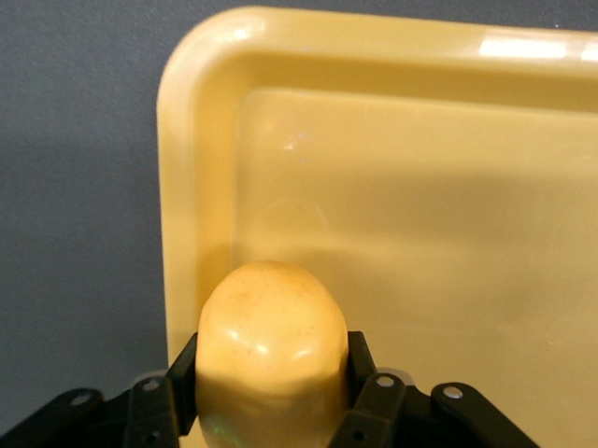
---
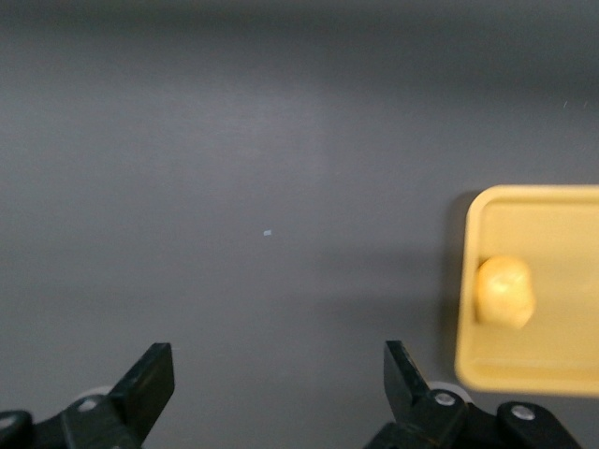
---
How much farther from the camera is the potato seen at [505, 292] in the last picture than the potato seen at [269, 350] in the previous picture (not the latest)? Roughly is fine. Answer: 312mm.
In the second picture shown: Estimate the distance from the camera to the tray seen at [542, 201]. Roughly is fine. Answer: Around 448mm.
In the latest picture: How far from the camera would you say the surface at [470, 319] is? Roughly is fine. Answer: Around 461mm.
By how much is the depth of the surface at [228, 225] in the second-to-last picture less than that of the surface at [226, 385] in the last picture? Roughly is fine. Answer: 357mm.
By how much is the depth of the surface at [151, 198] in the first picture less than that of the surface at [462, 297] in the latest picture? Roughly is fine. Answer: 282mm.
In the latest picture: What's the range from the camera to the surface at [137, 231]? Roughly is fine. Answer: Around 502mm.
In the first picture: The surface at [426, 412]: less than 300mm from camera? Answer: Yes.
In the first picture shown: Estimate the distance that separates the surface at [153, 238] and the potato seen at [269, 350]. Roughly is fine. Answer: Around 98mm.
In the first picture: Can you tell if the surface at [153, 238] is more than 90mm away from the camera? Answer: Yes.
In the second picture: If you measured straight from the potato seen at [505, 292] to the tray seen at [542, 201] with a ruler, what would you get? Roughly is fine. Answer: Around 126mm.
